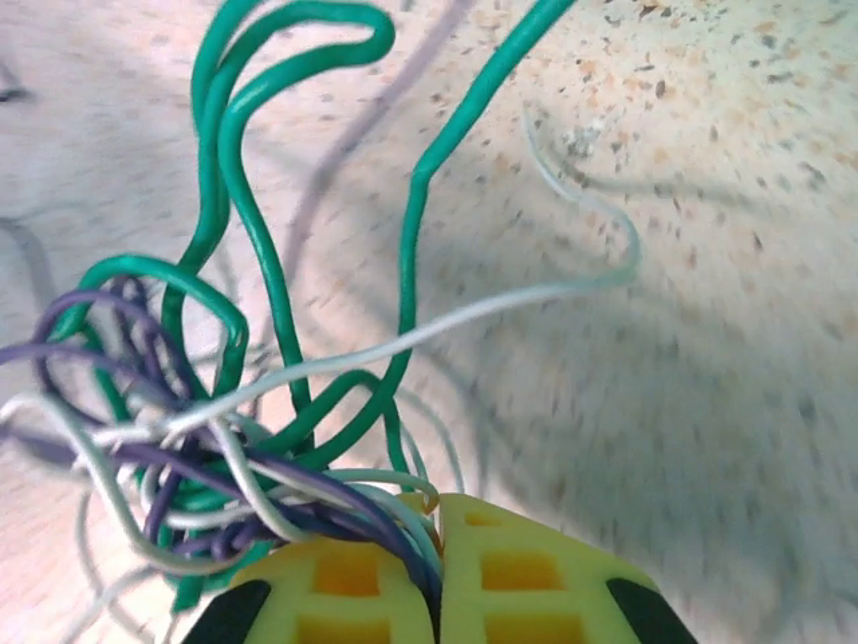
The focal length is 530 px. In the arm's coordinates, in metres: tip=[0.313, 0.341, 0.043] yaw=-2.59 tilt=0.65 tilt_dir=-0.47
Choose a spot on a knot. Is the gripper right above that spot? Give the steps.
Knot: at (188, 456)
Where the gripper would land: (490, 484)
Error right in the image ≈ -0.024 m
Error up in the image ≈ 0.015 m
Image right, in the arm's axes = (cos(yaw), sin(yaw)) = (cos(-2.59), sin(-2.59)) = (-0.852, -0.524)
Image up, in the arm's axes = (-sin(yaw), cos(yaw)) = (0.524, -0.852)
Move = error right × image right + error up × image up = -0.024 × (-0.852, -0.524) + 0.015 × (0.524, -0.852) = (0.028, 0.000) m
New position = tip + move = (0.313, 0.341) + (0.028, 0.000) = (0.341, 0.341) m
Length of the move = √(0.028² + 0.000²) = 0.028 m
Lined up (within 0.02 m)? 0.028 ≥ 0.02, so no
